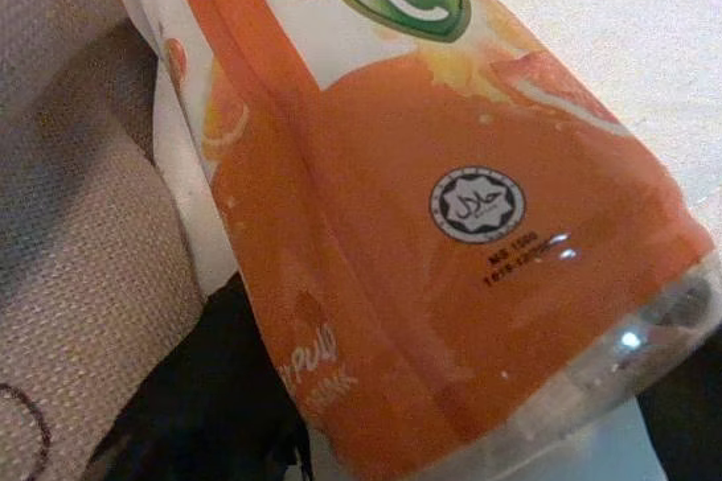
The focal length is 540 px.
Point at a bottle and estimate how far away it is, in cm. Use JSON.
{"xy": [474, 266], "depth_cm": 6.0}
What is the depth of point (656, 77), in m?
0.12
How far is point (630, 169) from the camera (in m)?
0.07
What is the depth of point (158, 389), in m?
0.06
